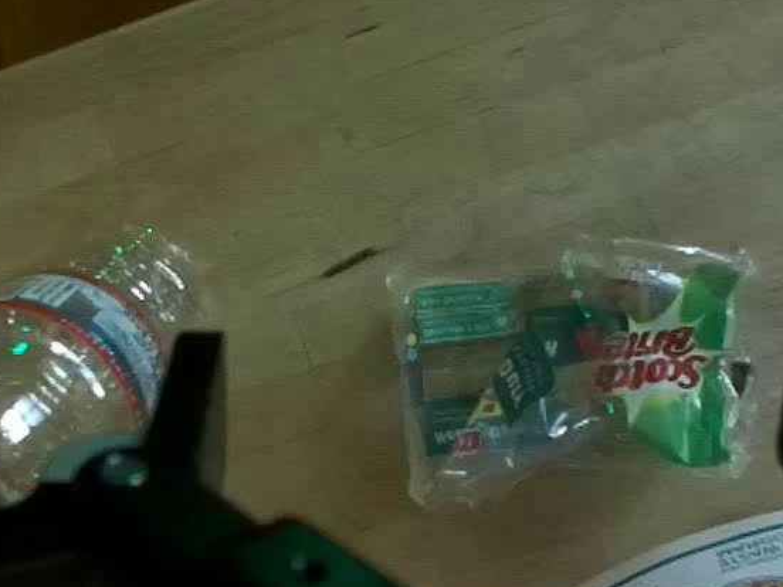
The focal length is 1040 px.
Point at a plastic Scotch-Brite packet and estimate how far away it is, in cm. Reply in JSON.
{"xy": [565, 366], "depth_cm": 34.2}
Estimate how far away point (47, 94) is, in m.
0.369
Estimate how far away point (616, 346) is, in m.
0.352
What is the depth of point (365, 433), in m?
0.386
